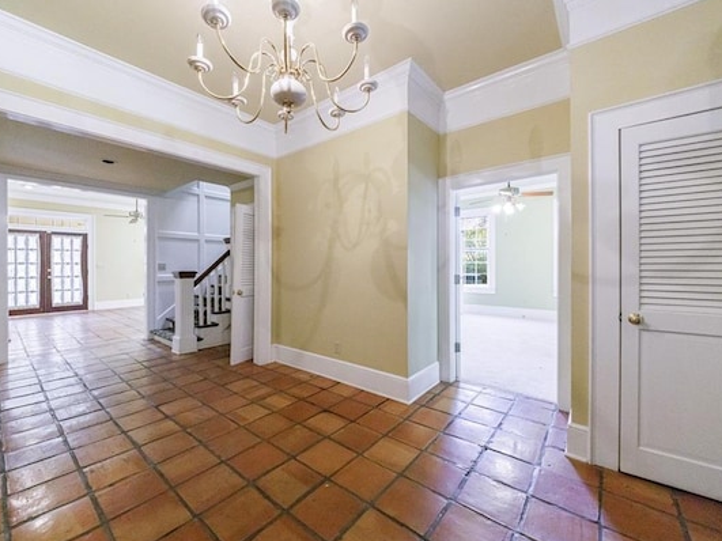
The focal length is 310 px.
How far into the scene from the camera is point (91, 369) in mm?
3463

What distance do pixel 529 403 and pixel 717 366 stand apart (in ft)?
4.43

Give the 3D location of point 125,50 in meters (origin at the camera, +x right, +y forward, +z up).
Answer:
(-1.86, 2.33, 1.73)

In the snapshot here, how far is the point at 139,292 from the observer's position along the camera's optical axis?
8.70m

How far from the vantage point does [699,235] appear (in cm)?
168

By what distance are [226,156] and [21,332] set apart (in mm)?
5612

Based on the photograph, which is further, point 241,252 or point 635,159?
point 241,252

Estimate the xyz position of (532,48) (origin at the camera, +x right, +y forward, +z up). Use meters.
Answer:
(1.32, 2.45, 1.74)

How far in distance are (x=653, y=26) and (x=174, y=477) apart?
367 centimetres

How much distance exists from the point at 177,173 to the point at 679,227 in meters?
5.14

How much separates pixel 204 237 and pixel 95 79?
12.8ft

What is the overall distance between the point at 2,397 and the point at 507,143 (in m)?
5.15

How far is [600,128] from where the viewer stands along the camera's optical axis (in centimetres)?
188

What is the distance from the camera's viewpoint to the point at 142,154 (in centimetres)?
353

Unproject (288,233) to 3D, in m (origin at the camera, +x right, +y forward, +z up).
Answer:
(-0.88, 3.65, 0.45)

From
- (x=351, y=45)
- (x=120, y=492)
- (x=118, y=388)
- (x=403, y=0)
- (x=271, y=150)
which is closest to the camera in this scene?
(x=120, y=492)

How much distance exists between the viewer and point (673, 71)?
67.4 inches

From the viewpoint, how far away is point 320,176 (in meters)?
3.32

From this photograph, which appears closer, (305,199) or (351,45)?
(351,45)

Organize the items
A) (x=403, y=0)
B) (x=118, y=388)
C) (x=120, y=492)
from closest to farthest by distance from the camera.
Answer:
(x=120, y=492), (x=403, y=0), (x=118, y=388)

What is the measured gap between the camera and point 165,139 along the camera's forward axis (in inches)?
109

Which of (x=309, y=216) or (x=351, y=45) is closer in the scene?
(x=351, y=45)

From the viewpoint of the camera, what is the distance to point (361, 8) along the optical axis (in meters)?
2.02
